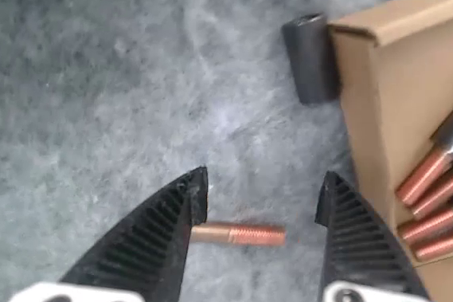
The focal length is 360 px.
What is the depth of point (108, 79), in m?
0.151
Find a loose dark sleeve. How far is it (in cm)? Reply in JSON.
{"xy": [312, 57], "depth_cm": 14.8}
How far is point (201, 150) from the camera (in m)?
0.166
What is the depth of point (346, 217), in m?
0.105
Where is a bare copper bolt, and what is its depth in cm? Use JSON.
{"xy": [239, 233], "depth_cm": 17.6}
